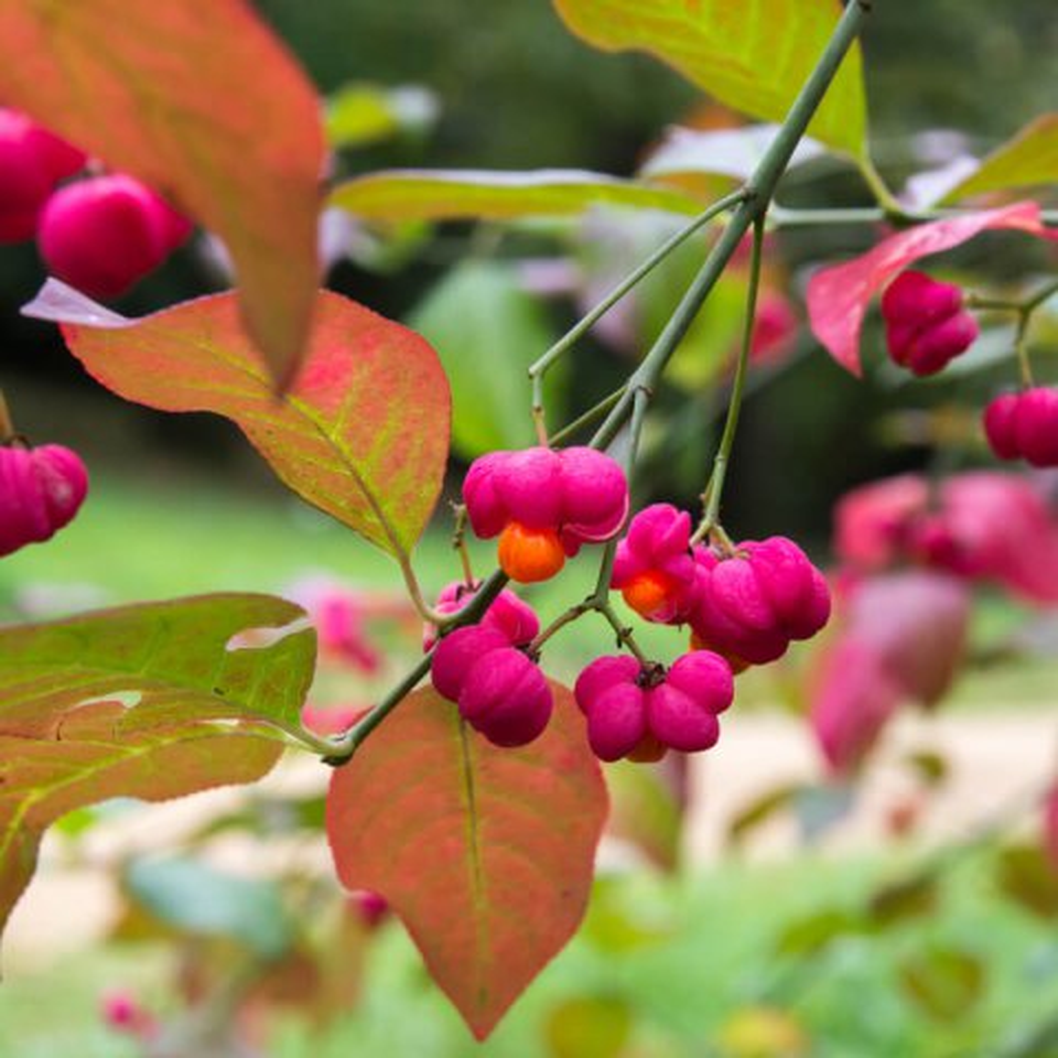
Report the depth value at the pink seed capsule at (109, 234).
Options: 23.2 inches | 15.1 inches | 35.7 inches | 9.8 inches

9.8 inches

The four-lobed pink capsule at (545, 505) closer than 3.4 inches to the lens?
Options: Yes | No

No

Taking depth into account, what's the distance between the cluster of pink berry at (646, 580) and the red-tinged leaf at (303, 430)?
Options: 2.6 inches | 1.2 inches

1.2 inches

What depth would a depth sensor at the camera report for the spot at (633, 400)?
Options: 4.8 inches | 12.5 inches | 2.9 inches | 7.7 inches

7.7 inches

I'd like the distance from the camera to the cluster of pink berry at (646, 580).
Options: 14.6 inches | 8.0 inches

8.0 inches

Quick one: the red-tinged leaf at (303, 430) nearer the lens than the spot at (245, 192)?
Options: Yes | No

No

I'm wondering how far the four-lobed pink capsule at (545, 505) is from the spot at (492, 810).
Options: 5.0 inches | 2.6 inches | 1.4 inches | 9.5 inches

1.4 inches

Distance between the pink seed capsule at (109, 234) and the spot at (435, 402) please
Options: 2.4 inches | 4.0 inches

2.4 inches

